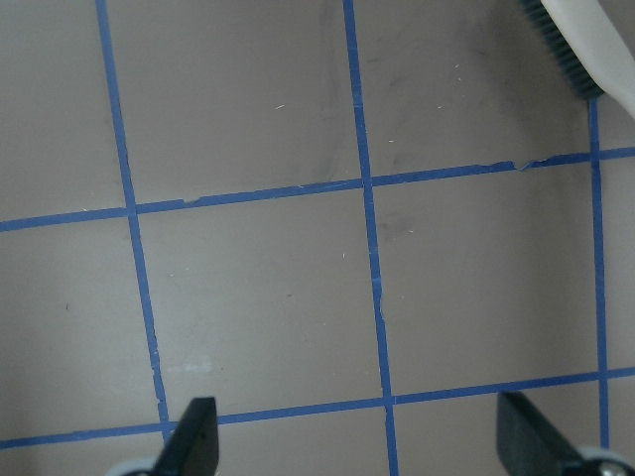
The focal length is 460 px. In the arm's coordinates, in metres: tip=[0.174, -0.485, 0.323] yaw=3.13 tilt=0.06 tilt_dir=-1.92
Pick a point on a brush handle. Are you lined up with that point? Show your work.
Brush handle: pixel (580, 20)
Going straight down, the gripper lands at: (328, 278)
Gap right in the image ~ 0.228 m
Gap up in the image ~ 0.235 m
Image right, in the arm's axes = (cos(yaw), sin(yaw)) = (cos(3.13), sin(3.13)) = (-1.000, 0.012)
Image up, in the arm's axes = (-sin(yaw), cos(yaw)) = (-0.012, -1.000)
Move = gap right * image right + gap up * image up = 0.228 * (-1.000, 0.012) + 0.235 * (-0.012, -1.000) = (-0.231, -0.232) m
Goal = tip + move = (0.174, -0.485) + (-0.231, -0.232) = (-0.057, -0.717) m
Distance to move = sqrt((-0.231)**2 + (-0.232)**2) = 0.327 m
Lined up (within 0.02 m)? 0.327 >= 0.02, so no
